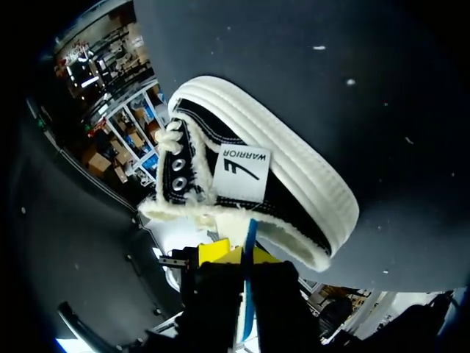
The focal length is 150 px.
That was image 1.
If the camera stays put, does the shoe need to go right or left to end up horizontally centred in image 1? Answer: left
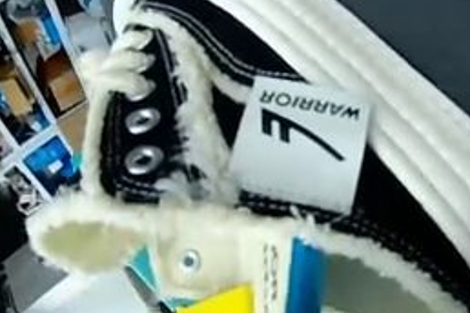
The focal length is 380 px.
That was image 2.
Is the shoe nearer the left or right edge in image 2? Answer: right
